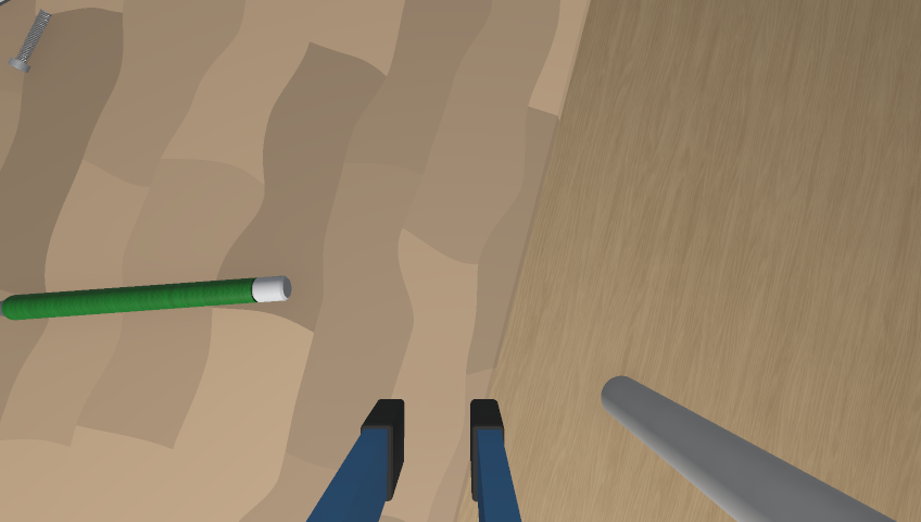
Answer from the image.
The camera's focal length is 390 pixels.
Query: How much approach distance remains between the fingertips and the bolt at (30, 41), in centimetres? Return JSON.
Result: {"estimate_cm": 2.0}
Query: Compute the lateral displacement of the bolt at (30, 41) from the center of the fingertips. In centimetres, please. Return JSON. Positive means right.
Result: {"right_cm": -18.2}
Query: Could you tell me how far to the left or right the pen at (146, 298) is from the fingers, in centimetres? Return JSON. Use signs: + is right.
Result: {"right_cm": -12.1}
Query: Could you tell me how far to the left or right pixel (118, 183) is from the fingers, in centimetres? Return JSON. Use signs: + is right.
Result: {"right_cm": -14.4}
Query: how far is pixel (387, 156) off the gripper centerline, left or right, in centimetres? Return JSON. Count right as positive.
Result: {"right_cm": -2.5}
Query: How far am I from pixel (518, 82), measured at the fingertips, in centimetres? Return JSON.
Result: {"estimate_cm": 15.4}
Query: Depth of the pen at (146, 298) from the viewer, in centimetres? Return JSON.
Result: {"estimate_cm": 16.1}
